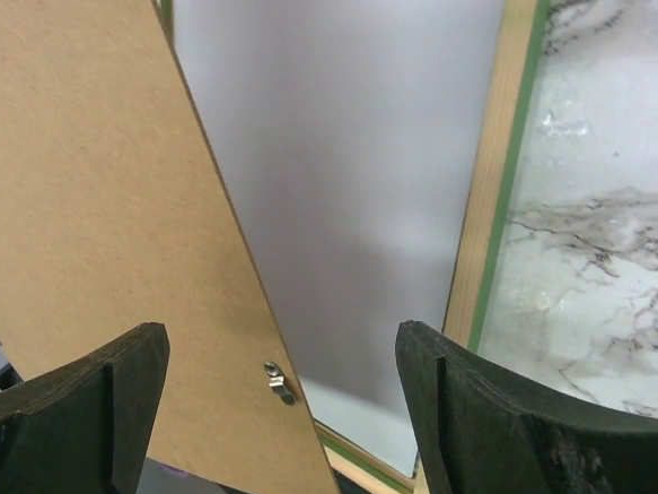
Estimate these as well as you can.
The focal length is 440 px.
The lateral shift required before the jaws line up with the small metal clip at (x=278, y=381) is 0.3 centimetres left.
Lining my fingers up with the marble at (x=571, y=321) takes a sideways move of 15.1 centimetres right.
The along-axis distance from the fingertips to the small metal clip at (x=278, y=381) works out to 0.8 centimetres.
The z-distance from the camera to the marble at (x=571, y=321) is 23.3 centimetres.
